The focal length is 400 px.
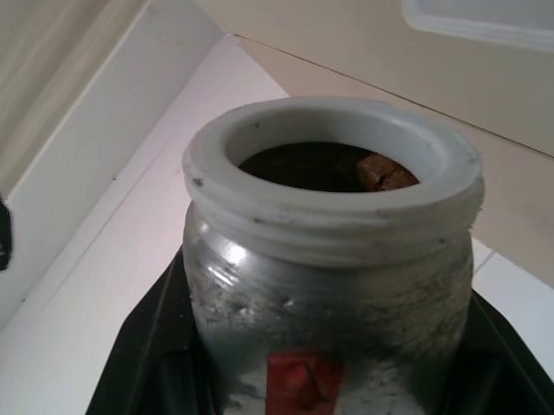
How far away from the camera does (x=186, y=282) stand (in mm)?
70

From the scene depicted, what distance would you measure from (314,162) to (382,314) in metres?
0.029

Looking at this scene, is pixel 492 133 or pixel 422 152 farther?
pixel 492 133

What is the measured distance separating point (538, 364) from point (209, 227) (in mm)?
56

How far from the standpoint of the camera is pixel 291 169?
0.070 meters

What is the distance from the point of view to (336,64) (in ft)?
1.271

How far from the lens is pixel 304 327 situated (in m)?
0.054

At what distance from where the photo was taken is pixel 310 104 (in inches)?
2.59

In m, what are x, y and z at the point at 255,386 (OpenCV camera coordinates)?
(-0.003, 0.027, 0.059)

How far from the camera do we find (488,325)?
67 millimetres

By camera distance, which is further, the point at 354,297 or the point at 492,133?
the point at 492,133

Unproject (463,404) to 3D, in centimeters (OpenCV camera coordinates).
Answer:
(3.0, 3.2, 6.3)

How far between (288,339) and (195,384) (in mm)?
17

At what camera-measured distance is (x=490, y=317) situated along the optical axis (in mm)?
69

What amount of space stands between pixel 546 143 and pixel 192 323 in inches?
9.52

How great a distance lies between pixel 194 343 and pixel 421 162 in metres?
0.045

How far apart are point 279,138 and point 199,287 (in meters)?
0.028

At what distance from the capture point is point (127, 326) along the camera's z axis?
0.062 m

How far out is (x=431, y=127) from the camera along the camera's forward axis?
2.49 inches

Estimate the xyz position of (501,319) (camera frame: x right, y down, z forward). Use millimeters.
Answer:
(39, 20, 69)
